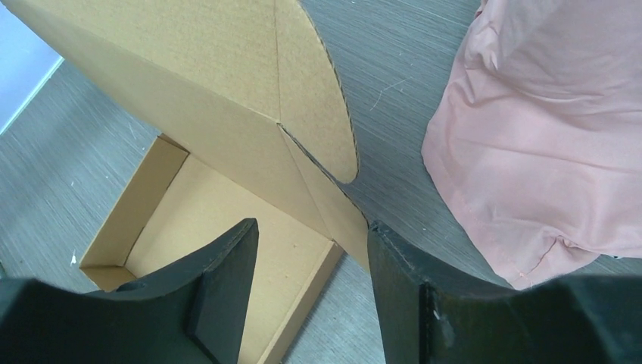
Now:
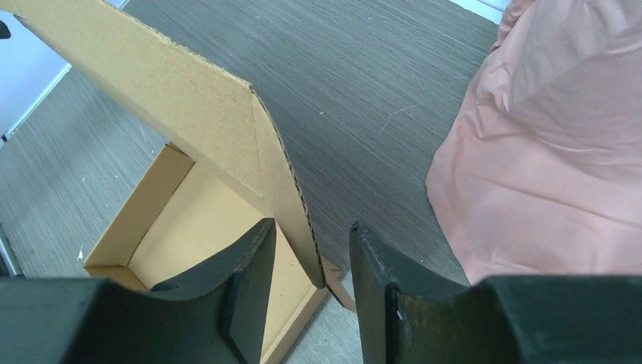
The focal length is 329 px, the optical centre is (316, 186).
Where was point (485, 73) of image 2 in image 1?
[472, 35]
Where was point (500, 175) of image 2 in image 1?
[493, 138]
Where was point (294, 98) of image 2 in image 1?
hidden
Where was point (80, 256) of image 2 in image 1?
[73, 261]
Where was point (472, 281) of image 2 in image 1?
[476, 245]
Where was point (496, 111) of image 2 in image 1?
[485, 73]
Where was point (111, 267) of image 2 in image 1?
[107, 267]
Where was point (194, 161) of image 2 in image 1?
[187, 153]
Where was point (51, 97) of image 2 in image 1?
[34, 104]
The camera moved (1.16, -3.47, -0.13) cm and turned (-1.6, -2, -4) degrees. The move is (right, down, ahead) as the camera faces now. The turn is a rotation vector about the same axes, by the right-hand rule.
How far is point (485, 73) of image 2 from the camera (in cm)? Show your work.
Match in image 1: (472, 35)
Lens distortion: small
Without the rotation = (472, 35) rotated by (1.6, 2, 4) degrees = (499, 33)
Shift in y = 33 - 73 = -40 px
Pixels from centre = 33 - 186 = -153 px
Depth = (focal length × move down - pixels from centre × move ahead) / shift = (329 × (-3.47) - (-153) × (-0.13)) / (-40) = (-1141.63 - 19.89) / (-40) = -1161.52 / (-40) = 29.0 cm
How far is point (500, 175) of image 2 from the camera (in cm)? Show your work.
Match in image 1: (493, 138)
Lens distortion: small
Without the rotation = (493, 138) rotated by (1.6, 2, 4) degrees = (512, 141)
Shift in y = 141 - 175 = -34 px
Pixels from centre = 141 - 186 = -45 px
Depth = (focal length × move down - pixels from centre × move ahead) / shift = (329 × (-3.47) - (-45) × (-0.13)) / (-34) = (-1141.63 - 5.85) / (-34) = -1147.48 / (-34) = 33.7 cm
